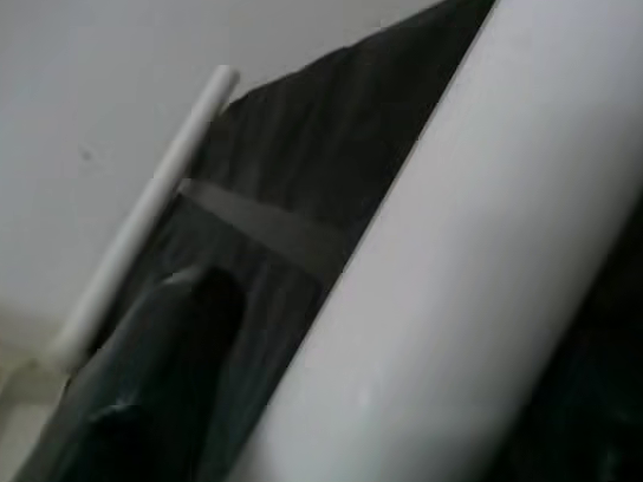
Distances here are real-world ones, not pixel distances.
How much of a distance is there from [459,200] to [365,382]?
30 millimetres

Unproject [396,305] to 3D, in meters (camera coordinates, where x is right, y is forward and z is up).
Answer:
(0.011, 0.071, -0.009)

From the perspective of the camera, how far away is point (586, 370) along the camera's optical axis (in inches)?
2.92

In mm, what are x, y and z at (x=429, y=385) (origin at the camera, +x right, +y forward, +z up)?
(15, 67, -20)

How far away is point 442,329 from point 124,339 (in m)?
0.045

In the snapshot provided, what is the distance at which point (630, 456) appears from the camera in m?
0.066

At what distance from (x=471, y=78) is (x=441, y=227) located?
0.100 ft

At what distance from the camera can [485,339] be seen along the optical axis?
6.7 centimetres

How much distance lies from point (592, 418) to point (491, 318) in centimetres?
2.2

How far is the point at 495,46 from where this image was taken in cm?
8.2

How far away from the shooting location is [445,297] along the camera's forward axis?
0.222 feet

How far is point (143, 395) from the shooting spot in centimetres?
6.0

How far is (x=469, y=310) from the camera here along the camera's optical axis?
6.7 cm

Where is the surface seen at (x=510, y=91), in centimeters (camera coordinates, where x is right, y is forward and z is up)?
(3.0, 7.6, 2.4)

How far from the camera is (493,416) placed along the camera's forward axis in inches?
2.76

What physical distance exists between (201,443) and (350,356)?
0.026 meters

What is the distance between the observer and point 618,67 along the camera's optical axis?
7.3cm
